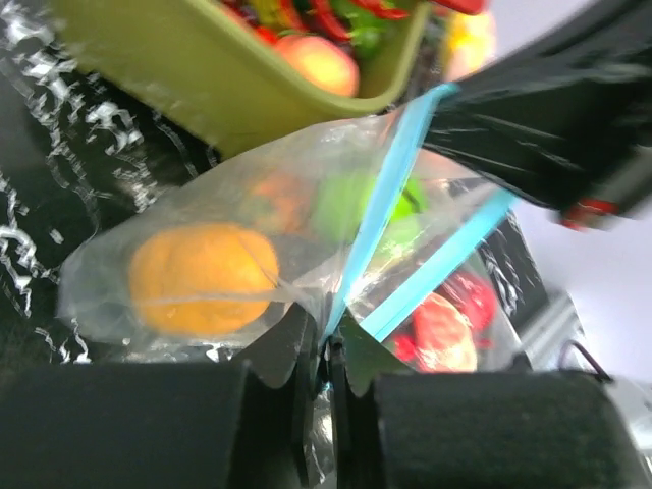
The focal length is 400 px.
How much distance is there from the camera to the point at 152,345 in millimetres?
306

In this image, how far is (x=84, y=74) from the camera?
0.33 metres

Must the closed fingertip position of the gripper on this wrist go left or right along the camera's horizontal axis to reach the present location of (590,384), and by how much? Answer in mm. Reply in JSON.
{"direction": "right", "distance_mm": 25}

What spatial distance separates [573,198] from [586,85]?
0.157ft

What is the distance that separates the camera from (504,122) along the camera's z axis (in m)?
0.17

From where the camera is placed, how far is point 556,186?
0.18 meters

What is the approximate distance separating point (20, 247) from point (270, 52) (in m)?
0.23

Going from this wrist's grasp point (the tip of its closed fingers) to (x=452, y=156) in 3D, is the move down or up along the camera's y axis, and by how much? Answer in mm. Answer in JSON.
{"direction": "up", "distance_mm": 63}

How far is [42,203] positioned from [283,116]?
7.63 inches

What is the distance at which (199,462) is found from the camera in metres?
0.03

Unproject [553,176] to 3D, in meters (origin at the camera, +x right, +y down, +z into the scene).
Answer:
(0.101, -0.032, 0.175)

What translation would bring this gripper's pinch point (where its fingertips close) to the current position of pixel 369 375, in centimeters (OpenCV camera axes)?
(1.0, 0.4, -7.5)

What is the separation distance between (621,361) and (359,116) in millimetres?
728

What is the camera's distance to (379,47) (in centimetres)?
36.4

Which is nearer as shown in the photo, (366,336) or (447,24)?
(366,336)

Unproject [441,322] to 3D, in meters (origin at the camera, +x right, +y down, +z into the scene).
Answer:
(0.127, 0.082, 0.441)

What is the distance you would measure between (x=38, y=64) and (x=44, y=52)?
1.3cm

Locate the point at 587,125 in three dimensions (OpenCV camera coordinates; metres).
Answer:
(0.103, -0.049, 0.156)

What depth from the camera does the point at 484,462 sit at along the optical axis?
30 mm

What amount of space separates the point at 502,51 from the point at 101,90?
631mm

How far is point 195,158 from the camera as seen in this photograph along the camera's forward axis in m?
0.38

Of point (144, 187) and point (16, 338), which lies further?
point (144, 187)

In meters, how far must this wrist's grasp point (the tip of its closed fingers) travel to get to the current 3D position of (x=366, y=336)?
0.05

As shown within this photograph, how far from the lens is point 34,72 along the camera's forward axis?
0.31 metres

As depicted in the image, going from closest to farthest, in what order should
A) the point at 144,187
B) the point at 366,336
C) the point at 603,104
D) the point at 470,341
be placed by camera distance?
1. the point at 366,336
2. the point at 603,104
3. the point at 144,187
4. the point at 470,341

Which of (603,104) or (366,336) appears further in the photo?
(603,104)

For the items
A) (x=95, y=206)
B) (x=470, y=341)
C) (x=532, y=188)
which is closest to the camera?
(x=532, y=188)
